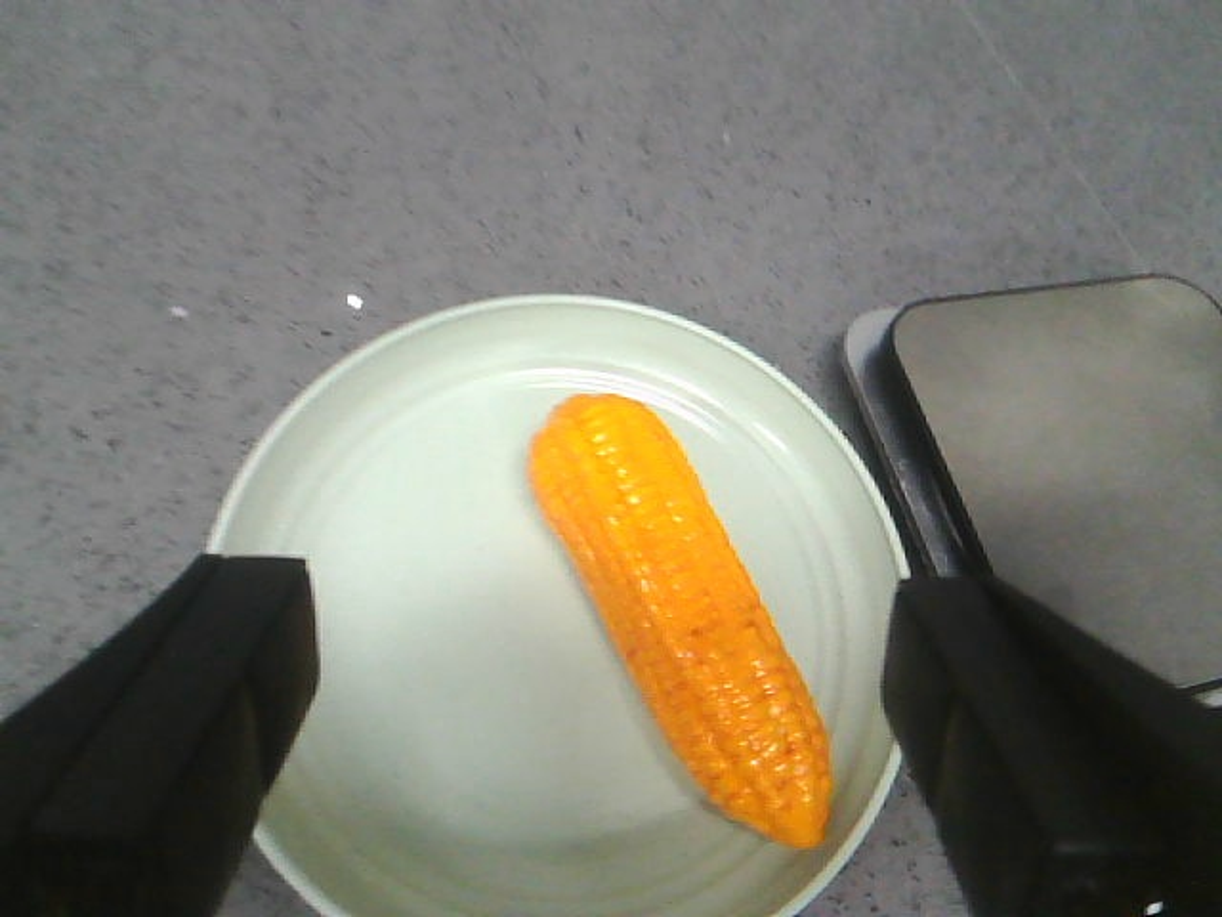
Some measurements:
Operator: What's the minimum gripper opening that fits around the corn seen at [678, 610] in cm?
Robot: The estimated width of the corn seen at [678, 610] is 4.2 centimetres.
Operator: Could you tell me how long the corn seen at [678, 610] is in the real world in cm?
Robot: The true length of the corn seen at [678, 610], not its pixel size, is 13.4 centimetres.
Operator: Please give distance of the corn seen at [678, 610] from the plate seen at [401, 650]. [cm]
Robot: A string stretched from the corn seen at [678, 610] to the plate seen at [401, 650] would measure 8.1 centimetres.
